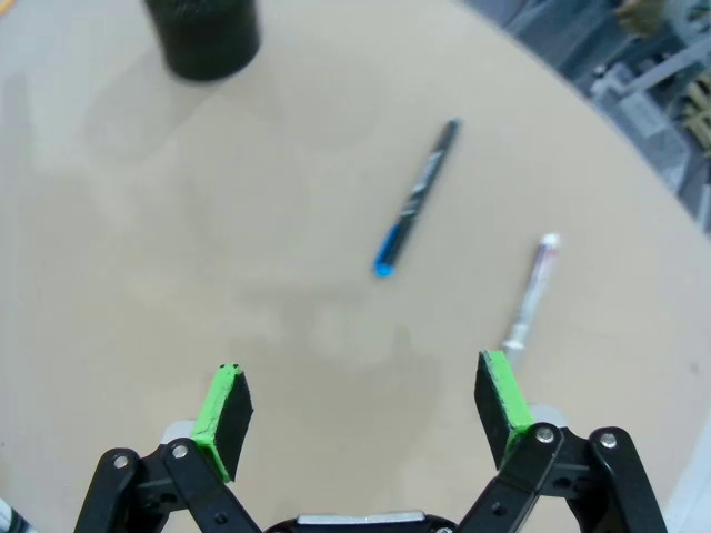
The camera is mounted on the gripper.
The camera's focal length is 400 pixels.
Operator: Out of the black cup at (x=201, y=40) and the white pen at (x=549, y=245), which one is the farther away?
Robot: The white pen.
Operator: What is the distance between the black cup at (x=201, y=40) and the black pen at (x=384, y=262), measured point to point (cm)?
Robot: 19.5 cm.
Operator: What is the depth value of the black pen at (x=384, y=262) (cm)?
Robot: 26.7 cm.
